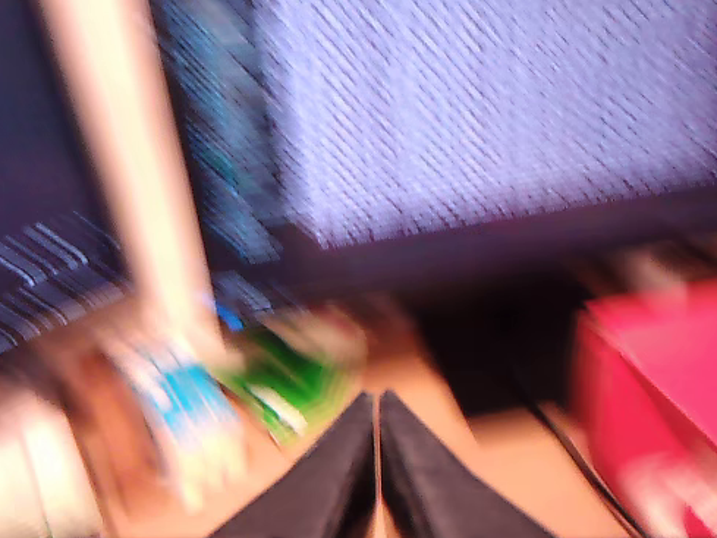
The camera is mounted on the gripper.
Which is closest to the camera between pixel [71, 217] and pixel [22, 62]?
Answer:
pixel [22, 62]
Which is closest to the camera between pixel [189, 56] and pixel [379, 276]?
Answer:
pixel [189, 56]
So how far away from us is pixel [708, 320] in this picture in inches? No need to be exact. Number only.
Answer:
18
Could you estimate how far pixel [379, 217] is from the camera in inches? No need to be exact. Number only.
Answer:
19
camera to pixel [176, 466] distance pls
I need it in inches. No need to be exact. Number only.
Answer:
20
